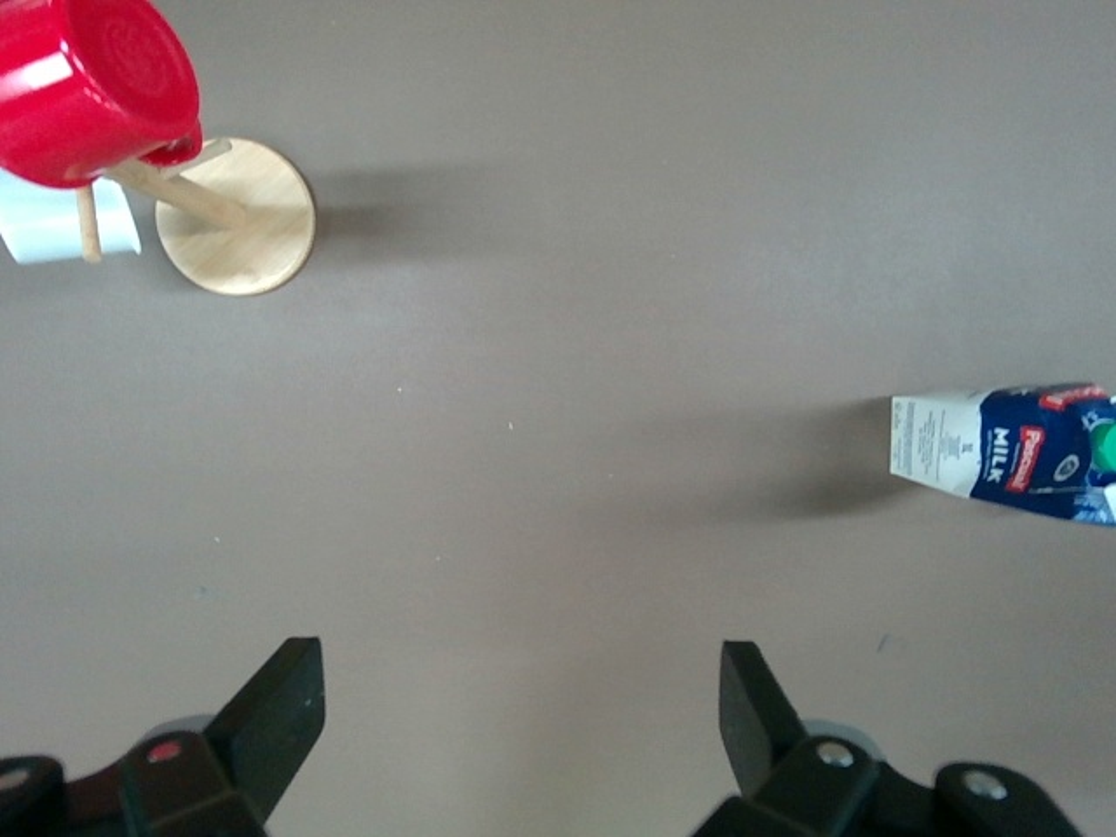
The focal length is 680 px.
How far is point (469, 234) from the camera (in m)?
0.570
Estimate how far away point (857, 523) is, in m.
0.618
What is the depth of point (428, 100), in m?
0.556
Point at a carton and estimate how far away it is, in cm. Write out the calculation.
Pixel: (1010, 454)
Edges: (1002, 389), (1002, 504)
Apparent span = 504 - 389 = 115 px
Actual span: about 8.3 cm
Depth = focal length * actual span / apparent span = 680 * 8.3 / 115 = 49.1 cm
